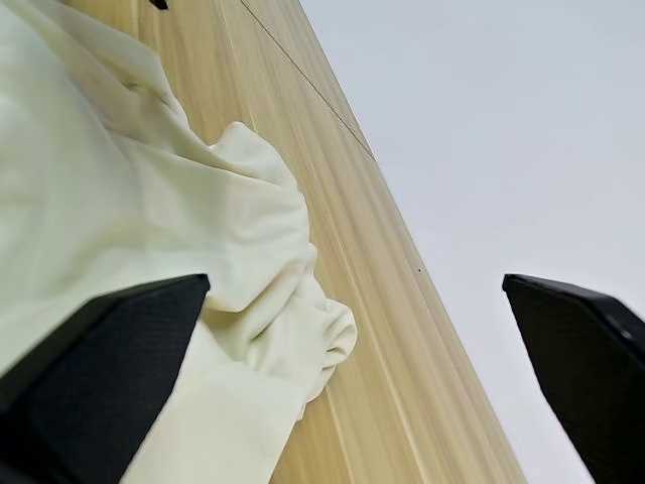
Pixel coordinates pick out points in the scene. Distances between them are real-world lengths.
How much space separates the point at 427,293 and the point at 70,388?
57.9 cm

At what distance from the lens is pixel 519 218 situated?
59.4 cm

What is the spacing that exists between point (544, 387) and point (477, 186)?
0.63m

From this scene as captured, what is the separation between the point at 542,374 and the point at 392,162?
0.69 meters

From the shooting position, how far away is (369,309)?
36.9 cm

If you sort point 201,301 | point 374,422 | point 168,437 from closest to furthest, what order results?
point 201,301 < point 168,437 < point 374,422

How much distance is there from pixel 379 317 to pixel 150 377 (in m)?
0.33

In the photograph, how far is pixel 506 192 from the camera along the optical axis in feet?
1.98

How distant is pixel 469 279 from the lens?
626 mm

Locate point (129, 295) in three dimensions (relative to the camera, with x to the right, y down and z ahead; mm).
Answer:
(-43, 8, 67)

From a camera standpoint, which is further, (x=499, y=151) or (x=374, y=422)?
(x=499, y=151)

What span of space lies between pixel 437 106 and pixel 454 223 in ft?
0.86

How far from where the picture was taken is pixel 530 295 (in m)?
0.08

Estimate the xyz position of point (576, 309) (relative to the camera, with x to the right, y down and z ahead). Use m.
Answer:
(0.053, 0.010, 0.065)

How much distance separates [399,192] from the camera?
70.2 cm

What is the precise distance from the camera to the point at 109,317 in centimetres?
6.1

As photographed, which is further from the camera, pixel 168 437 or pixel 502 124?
pixel 502 124

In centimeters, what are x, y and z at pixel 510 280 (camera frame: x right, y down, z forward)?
(5.8, 0.7, 9.6)

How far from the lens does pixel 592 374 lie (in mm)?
62

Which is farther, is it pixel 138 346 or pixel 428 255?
pixel 428 255

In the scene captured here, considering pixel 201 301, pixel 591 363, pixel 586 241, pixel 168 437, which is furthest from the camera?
pixel 586 241

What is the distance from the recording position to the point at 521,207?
593 millimetres

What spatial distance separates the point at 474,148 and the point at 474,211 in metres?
0.13
